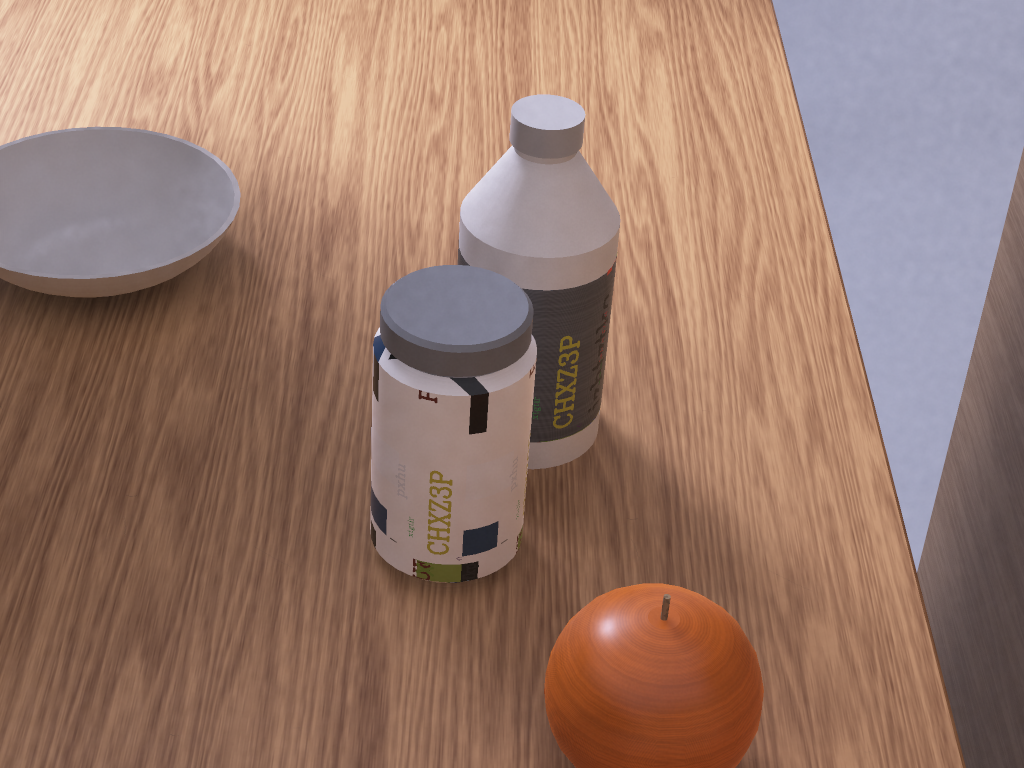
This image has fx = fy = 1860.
- From where the camera stands, is the bottle at (555, 261) or the bowl at (108, 209) closer?
- the bottle
- From where the camera stands, is the point at (590, 673) or the point at (514, 90) closer?
- the point at (590, 673)
- From where the camera stands, is the point at (545, 459) or the jar at (451, 422) closer?
- the jar at (451, 422)
- From where the camera stands, is the point at (206, 144) or the point at (41, 684) closer?
- the point at (41, 684)
- From where the camera stands, is the point at (401, 508) or the point at (593, 66) closer?
- the point at (401, 508)
